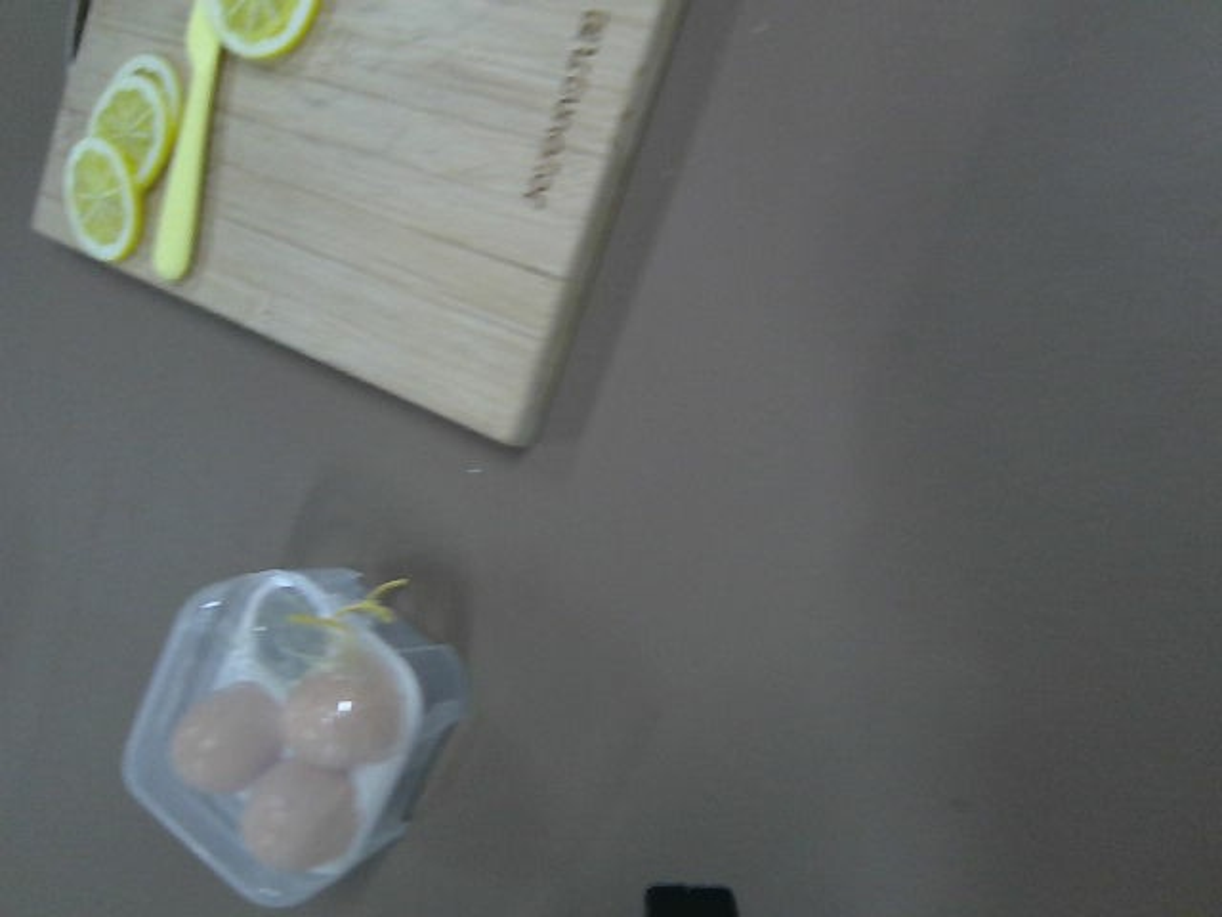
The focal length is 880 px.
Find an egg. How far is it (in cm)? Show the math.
Location: (226, 740)
Edges: (197, 703), (257, 774)
Span in the image = √((257 − 197)² + (774 − 703)²) = 93 px
Real span ≈ 3.8 cm
Depth = focal length × real span ÷ span in the image = 880 × 3.8 ÷ 93 = 36.0 cm
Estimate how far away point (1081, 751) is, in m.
0.26
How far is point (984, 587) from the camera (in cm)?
27.2
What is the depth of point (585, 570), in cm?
33.4
